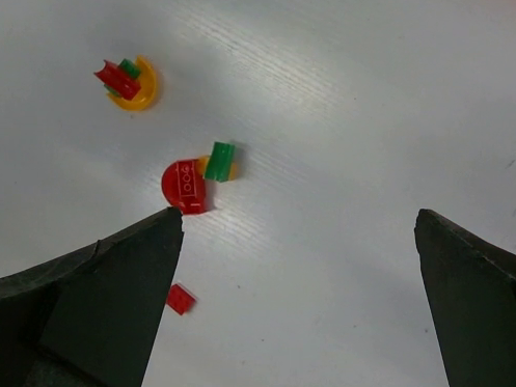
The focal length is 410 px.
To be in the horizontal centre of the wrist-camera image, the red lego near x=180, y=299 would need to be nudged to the right.
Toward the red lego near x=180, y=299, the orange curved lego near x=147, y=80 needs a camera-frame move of 3 cm to the right, 20 cm down and 0 cm forward.
